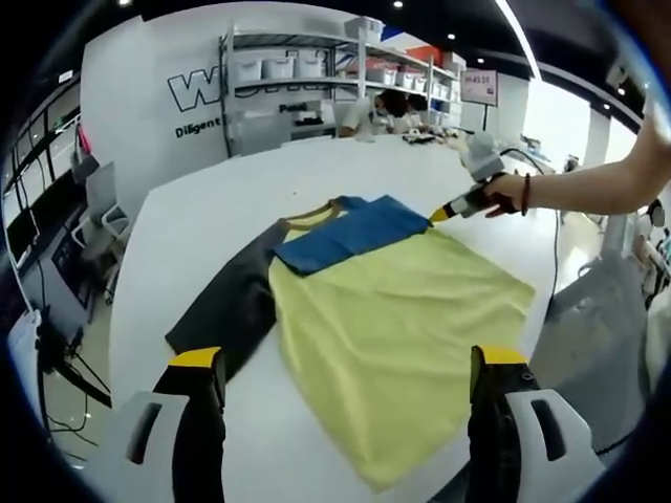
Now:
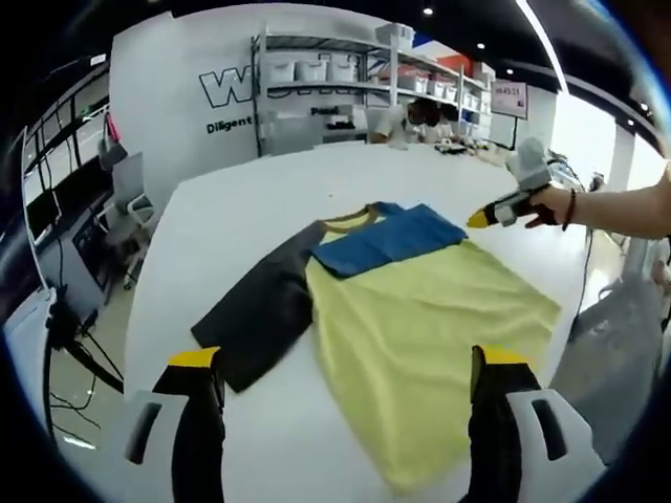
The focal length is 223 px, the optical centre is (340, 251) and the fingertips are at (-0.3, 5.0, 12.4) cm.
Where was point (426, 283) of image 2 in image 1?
[389, 274]
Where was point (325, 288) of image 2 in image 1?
[287, 287]
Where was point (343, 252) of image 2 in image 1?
[305, 249]
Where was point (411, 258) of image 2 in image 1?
[374, 250]
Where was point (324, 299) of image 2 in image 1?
[287, 298]
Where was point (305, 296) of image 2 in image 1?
[267, 296]
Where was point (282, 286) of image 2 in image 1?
[246, 288]
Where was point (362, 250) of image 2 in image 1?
[324, 246]
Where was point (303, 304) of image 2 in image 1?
[266, 305]
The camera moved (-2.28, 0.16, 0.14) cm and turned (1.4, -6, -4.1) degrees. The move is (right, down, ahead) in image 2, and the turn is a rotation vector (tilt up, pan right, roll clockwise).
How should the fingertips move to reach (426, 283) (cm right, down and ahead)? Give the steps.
In image 1: (389, 274)
Lens distortion: too large to triangulate
Depth by eye ≈ 30.2 cm
Right of the camera ≈ 12.3 cm
Down from the camera ≈ 4.5 cm
From the fingertips = (right, down, depth) - fingertips = (12.3, 4.5, 30.2) - (-0.3, 5.0, 12.4) = (12.6, -0.5, 17.8) cm
Between the fingers? no
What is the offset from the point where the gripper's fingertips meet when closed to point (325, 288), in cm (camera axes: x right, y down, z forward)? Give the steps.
In image 1: (287, 287)
Lens distortion: small
Without the rotation = (287, 287) rotated by (-1.4, 6, 4.1) degrees = (308, 289)
Disparity in x = 308 - 325 = -17 px
Pixels from centre = 308 - 340 = -32 px
Depth = (focal length · move right - pixels from centre · move ahead) / disparity = (223 · (-2.28) - (-32) · 0.14) / (-17) = (-508.44 - (-4.48)) / (-17) = -503.96 / (-17) = 29.6 cm
Right of the camera = (x - centre x) · depth / focal length = (325 - 340) · 29.6 / 223 = -2.0 cm
Down from the camera = (y - centre y) · depth / focal length = (288 - 251) · 29.6 / 223 = 4.9 cm
From the fingertips = (right, down, depth) - fingertips = (-2.0, 4.9, 29.6) - (-0.3, 5.0, 12.4) = (-1.7, -0.1, 17.2) cm
Between the fingers? no
